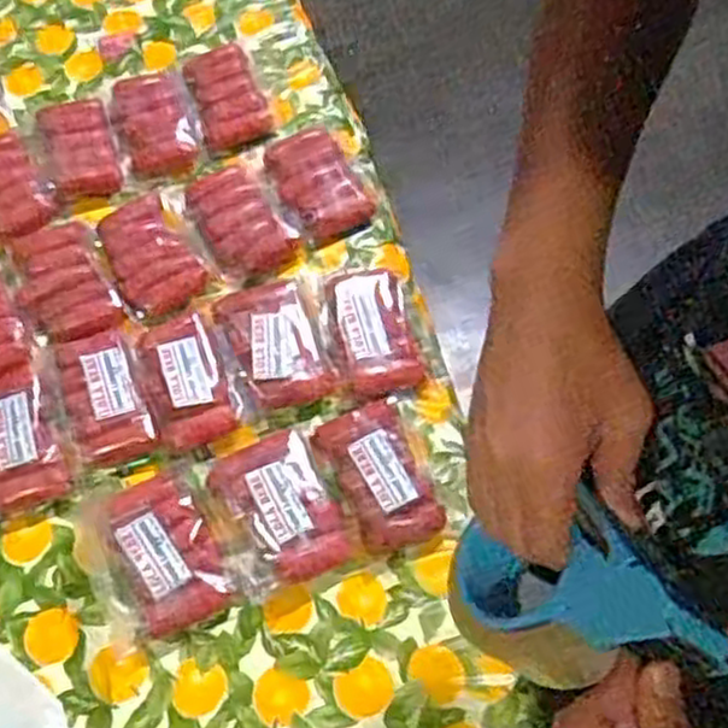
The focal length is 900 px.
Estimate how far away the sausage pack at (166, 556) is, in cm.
77.5
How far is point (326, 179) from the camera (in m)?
0.940
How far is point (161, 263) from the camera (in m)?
0.907
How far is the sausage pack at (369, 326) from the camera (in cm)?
86.6
